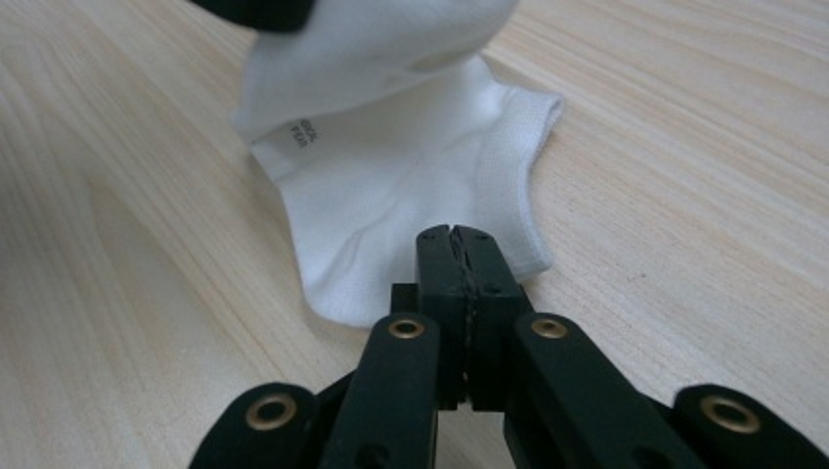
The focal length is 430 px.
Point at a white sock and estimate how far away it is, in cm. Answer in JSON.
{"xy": [395, 155], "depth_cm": 12.2}
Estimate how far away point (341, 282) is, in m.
0.10
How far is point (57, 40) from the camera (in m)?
0.19
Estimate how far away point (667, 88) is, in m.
0.14
